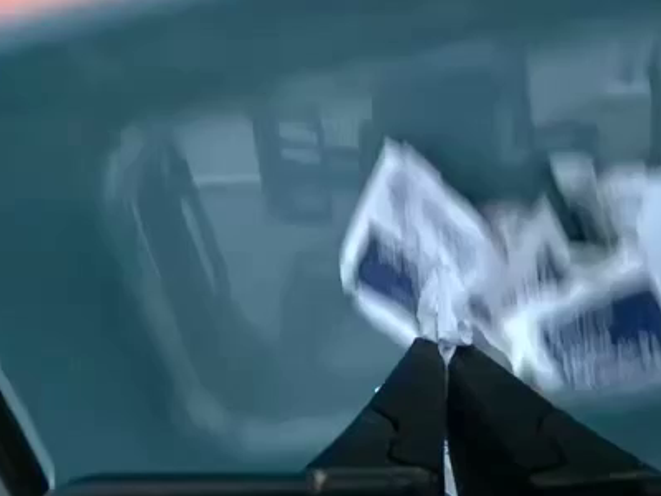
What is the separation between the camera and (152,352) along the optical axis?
174 millimetres

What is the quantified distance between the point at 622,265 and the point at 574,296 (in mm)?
13

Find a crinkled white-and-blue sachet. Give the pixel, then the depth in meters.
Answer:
(410, 258), 0.140 meters

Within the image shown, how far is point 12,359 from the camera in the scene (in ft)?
0.435

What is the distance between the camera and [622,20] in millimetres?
127

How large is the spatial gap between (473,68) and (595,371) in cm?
8.4

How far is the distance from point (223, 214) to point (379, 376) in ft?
0.230

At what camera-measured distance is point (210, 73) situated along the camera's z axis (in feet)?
0.464

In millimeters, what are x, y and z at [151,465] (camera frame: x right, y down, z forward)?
(-54, 66, 166)

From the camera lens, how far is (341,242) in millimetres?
158

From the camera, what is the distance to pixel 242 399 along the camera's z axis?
18.1 centimetres

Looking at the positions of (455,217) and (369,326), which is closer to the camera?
(455,217)

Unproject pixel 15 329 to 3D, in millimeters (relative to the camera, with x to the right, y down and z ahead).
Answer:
(-74, 20, 135)

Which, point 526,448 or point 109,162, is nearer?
point 526,448

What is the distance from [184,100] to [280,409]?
10.1 cm

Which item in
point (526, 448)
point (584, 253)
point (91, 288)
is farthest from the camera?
point (91, 288)

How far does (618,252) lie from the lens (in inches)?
4.76

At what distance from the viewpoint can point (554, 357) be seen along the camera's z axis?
128 millimetres
